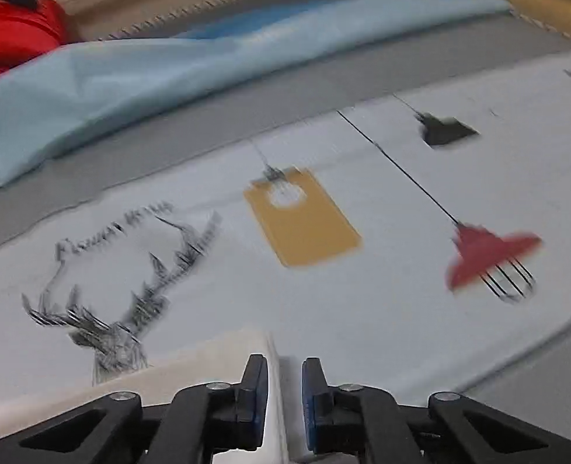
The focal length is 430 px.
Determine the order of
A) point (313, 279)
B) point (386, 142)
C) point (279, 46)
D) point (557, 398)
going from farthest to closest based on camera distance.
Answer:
point (279, 46)
point (386, 142)
point (313, 279)
point (557, 398)

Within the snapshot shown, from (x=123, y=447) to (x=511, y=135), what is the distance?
40.6cm

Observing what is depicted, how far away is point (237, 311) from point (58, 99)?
434 millimetres

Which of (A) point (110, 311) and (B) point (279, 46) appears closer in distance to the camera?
(A) point (110, 311)

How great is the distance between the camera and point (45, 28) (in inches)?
26.46

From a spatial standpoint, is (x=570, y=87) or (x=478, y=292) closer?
(x=478, y=292)

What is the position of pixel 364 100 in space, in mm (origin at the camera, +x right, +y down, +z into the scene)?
(87, -147, 466)

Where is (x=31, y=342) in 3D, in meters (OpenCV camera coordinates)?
(-0.198, 0.082, 0.292)

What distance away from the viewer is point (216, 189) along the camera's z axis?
0.388m

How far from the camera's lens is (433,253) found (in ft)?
0.924

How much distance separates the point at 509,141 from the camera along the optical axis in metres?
0.362

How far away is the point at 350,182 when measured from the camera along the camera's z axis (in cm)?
35.7

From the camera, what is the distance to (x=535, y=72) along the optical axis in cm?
46.5

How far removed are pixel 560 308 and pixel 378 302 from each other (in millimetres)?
116

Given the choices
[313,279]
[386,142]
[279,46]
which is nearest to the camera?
[313,279]

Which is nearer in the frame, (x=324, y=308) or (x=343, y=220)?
(x=324, y=308)

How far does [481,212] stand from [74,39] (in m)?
1.108

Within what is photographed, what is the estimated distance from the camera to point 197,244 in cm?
33.6

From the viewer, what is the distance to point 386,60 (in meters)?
0.548

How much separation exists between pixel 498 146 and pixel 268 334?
26.6 cm

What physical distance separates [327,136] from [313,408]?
0.352 metres

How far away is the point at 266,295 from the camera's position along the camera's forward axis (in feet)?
0.931

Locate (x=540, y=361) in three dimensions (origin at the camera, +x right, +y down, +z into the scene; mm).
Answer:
(141, 69, 204)
